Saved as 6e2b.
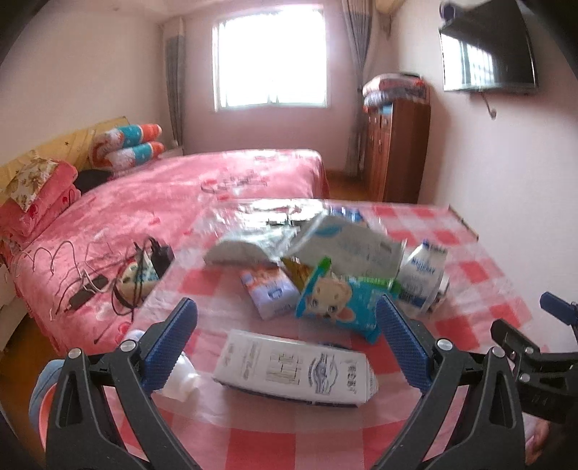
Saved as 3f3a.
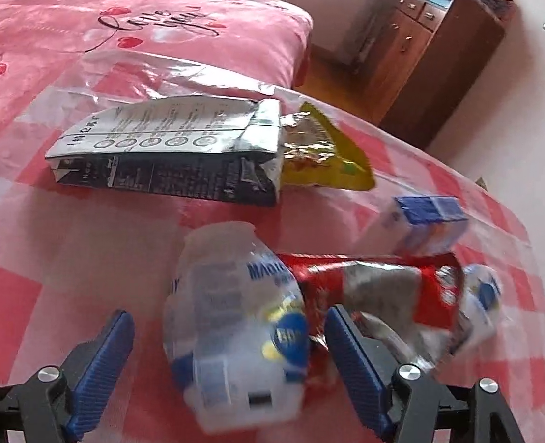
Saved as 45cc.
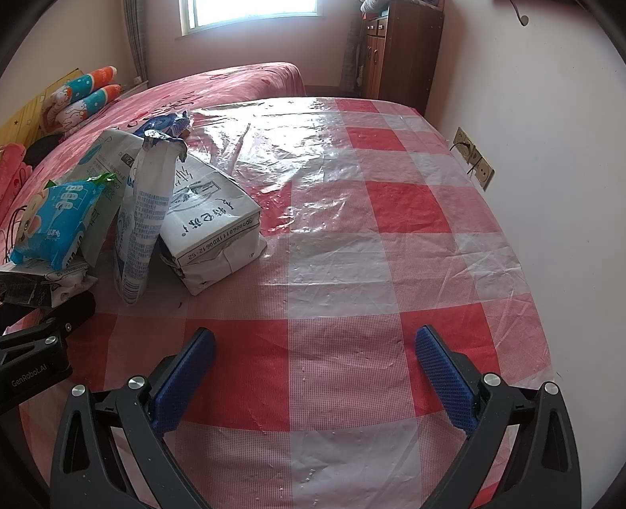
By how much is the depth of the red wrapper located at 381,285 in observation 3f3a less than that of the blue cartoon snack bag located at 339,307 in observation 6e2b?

8.6 cm

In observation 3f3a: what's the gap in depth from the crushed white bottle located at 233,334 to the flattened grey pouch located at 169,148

2.2 cm

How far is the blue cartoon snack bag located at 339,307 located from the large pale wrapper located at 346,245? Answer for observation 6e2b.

8.7 cm

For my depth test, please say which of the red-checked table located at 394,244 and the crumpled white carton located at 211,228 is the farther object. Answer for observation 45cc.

the red-checked table

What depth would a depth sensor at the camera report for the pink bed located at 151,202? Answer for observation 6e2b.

86.3 cm

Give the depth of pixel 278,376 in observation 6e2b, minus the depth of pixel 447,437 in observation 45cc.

8.2 cm

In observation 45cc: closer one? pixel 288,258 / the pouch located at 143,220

the pouch located at 143,220

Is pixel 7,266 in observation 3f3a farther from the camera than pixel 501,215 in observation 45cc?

no

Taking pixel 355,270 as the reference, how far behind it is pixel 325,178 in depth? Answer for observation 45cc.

5.4 cm

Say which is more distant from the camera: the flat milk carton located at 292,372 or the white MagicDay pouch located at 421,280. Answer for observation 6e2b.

the white MagicDay pouch

